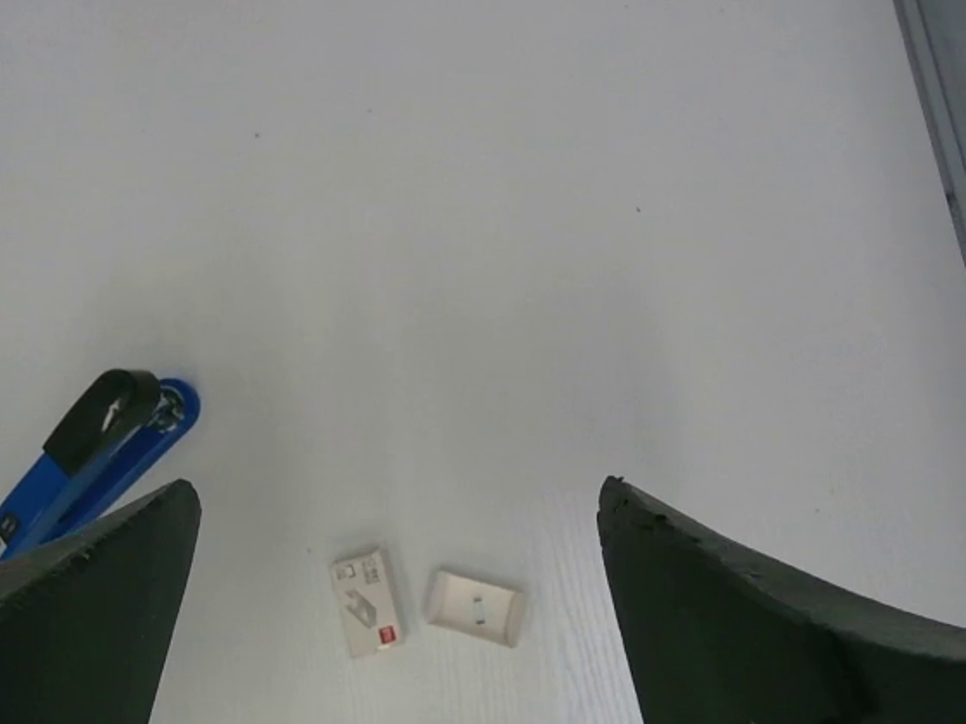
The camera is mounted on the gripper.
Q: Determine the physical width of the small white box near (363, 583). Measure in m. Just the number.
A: 0.03
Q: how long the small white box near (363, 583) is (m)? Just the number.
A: 0.05
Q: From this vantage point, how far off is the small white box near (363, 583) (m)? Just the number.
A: 0.38
